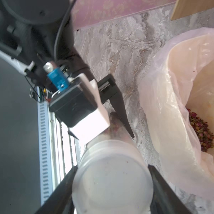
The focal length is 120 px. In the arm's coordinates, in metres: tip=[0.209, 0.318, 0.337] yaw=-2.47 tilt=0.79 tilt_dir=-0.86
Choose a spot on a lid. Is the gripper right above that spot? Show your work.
Lid: at (112, 187)
Spot straight below the gripper: (112, 173)
Gap right in the picture ≈ 0.001 m
Gap up in the picture ≈ -0.005 m
Picture right, in the arm's axes = (cos(yaw), sin(yaw)) = (cos(-2.47), sin(-2.47)) = (-0.783, -0.622)
Picture up, in the arm's axes = (-sin(yaw), cos(yaw)) = (0.622, -0.783)
Move = gap right × picture right + gap up × picture up = 0.001 × (-0.783, -0.622) + (-0.005) × (0.622, -0.783) = (-0.004, 0.003) m
Goal = tip + move = (0.209, 0.318) + (-0.004, 0.003) = (0.205, 0.321) m
Distance to move = √((-0.004)² + 0.003²) = 0.005 m
Lined up (within 0.02 m)? 0.005 < 0.02, so yes
